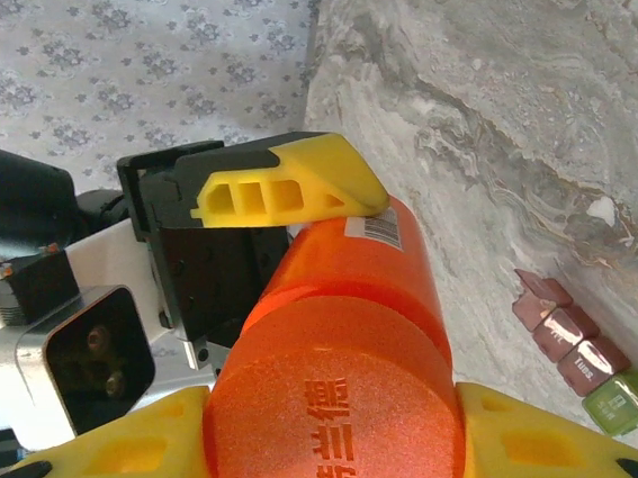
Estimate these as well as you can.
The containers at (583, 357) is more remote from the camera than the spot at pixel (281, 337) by 22.7 centimeters.
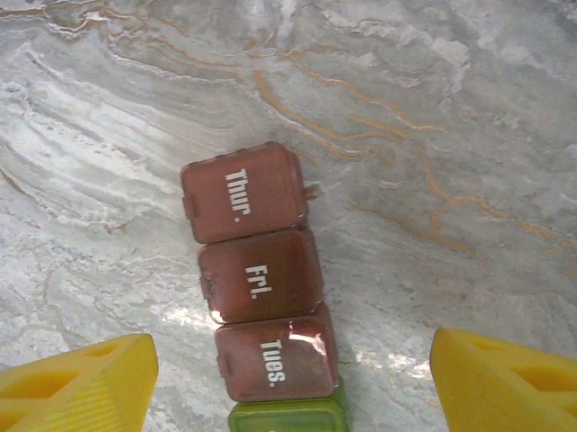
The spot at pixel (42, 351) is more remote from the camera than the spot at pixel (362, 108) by 4.5 centimeters.
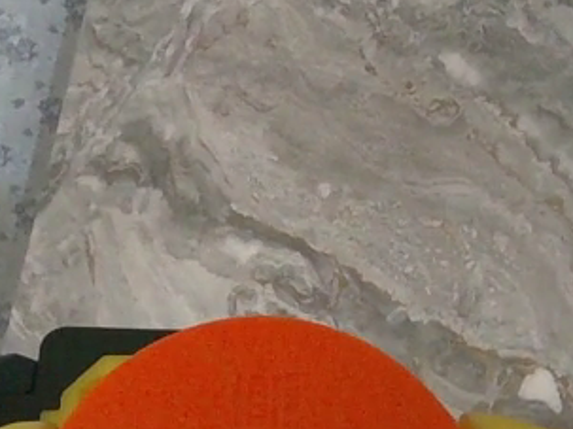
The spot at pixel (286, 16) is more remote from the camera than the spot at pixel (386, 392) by 45.0 centimeters.
